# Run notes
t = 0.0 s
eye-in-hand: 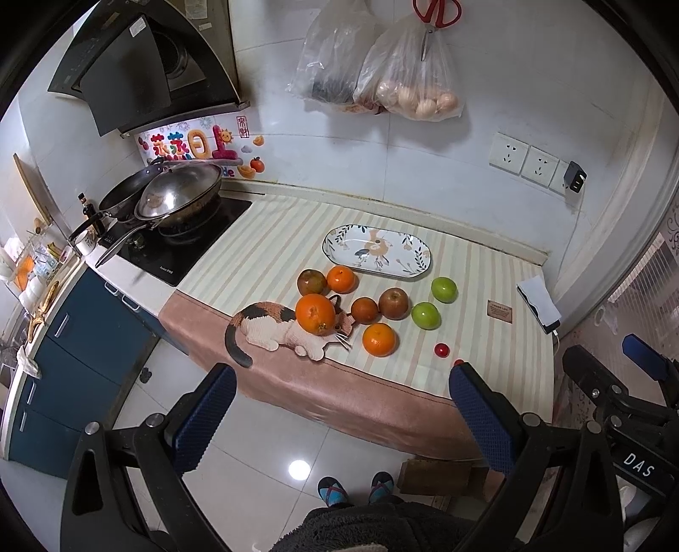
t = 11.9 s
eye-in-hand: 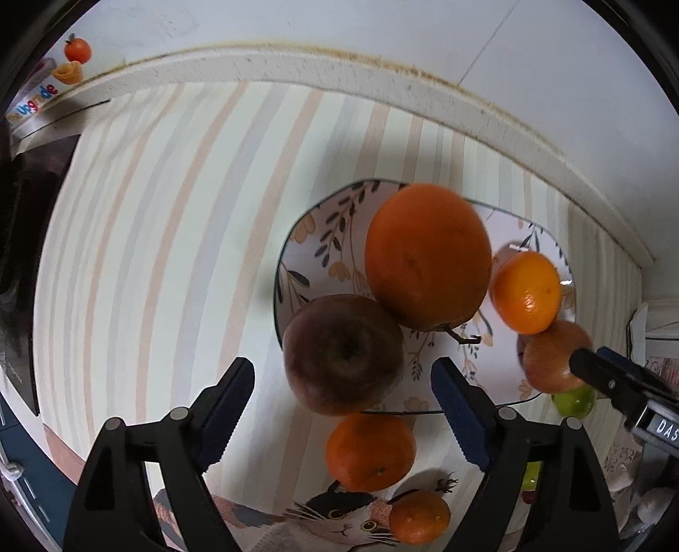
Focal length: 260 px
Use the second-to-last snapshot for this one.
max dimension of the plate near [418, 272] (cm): 28.3
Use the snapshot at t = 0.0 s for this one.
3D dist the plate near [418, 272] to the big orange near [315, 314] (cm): 28.0
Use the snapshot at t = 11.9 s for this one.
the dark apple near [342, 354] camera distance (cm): 10.8
